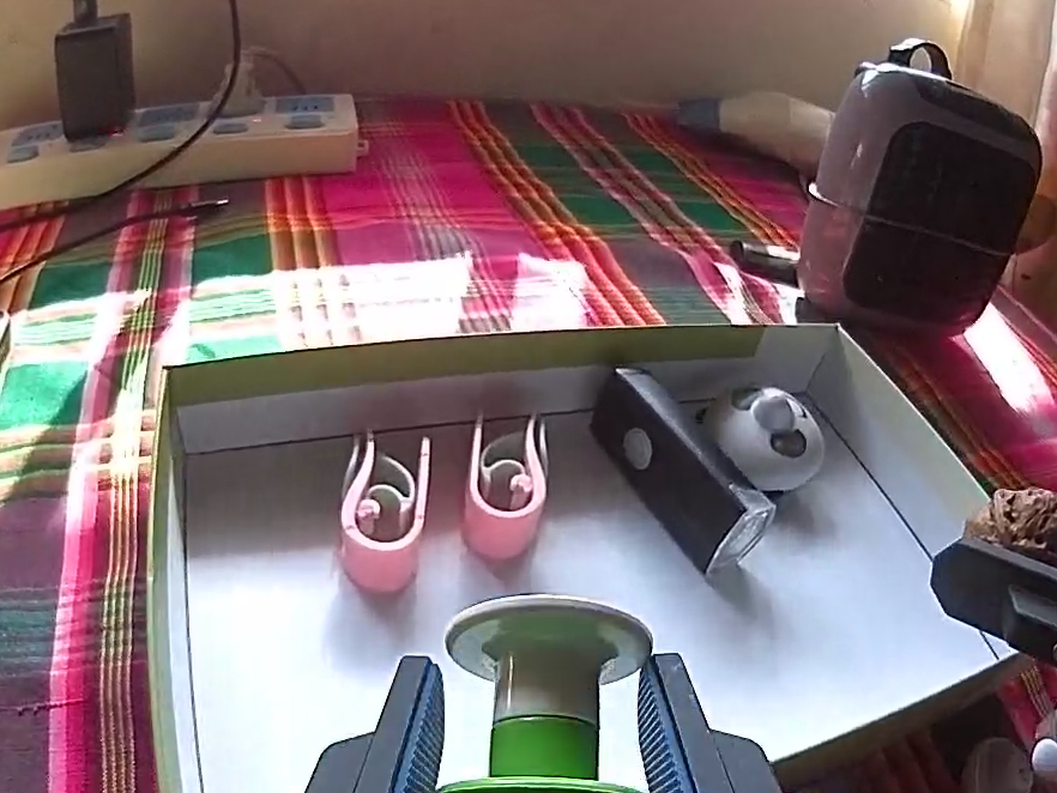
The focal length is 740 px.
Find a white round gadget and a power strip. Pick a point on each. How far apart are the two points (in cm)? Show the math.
White round gadget: pixel (768, 434), depth ≈ 23.7 cm
Power strip: pixel (296, 135), depth ≈ 34.5 cm
Offset in the image plane ≈ 26.5 cm
Depth offset = 34.5 − 23.7 = 10.8 cm
Distance = √(offset in the image plane² + depth offset²) = √(26.5² + 10.8²) = 28.6 cm
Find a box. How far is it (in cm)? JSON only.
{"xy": [822, 649], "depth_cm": 20.2}
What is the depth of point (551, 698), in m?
0.105
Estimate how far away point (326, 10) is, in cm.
40.6
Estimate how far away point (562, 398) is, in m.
0.246
